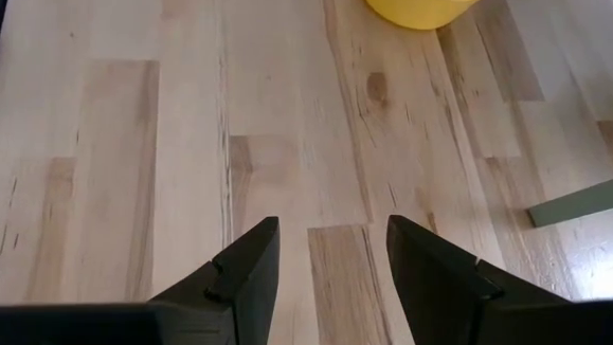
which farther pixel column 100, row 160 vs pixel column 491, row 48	pixel column 491, row 48
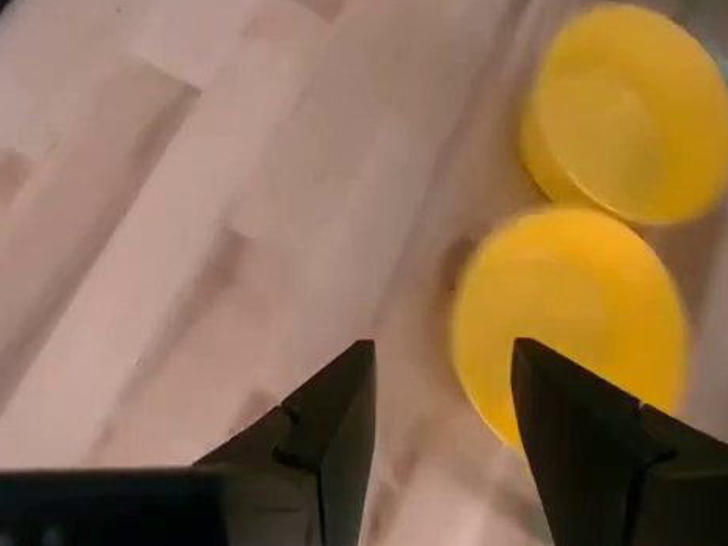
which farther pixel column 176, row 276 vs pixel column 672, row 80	pixel column 672, row 80
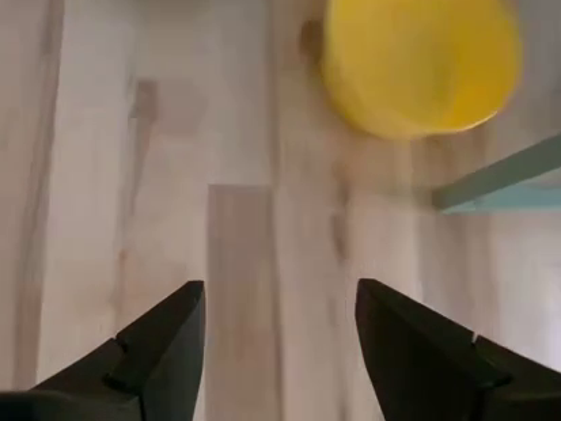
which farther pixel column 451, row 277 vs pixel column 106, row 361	pixel column 451, row 277
